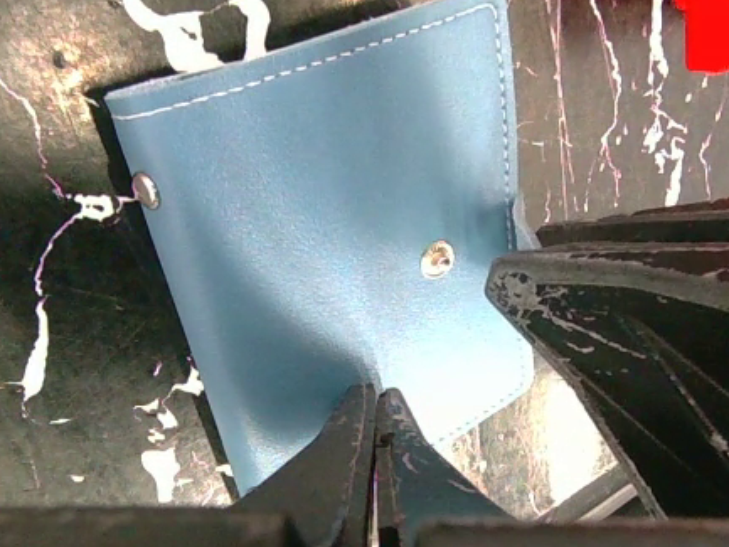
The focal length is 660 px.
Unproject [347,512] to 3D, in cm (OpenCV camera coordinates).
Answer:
(-0.2, 2.9, 7.7)

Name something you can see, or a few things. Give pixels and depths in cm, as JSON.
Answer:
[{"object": "holder", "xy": [329, 228], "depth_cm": 12.8}]

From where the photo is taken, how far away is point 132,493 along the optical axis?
14.2 cm

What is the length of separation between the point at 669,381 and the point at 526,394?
95mm

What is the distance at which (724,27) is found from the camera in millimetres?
150

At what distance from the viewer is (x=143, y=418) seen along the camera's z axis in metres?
0.139

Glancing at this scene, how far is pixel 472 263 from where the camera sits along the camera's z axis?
5.94 inches

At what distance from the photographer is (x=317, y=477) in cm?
9.0

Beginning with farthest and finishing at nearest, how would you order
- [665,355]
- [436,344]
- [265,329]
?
[436,344], [265,329], [665,355]

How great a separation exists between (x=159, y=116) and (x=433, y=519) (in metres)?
0.075

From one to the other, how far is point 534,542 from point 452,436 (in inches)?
5.53

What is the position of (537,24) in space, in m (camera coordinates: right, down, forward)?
(0.043, -0.061, 0.164)

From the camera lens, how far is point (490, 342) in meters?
0.163

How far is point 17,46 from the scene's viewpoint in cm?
11.0

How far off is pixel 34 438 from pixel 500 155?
0.113 metres

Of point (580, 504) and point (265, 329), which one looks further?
point (580, 504)

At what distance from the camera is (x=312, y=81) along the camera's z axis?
0.386 ft

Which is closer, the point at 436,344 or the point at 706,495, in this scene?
the point at 706,495
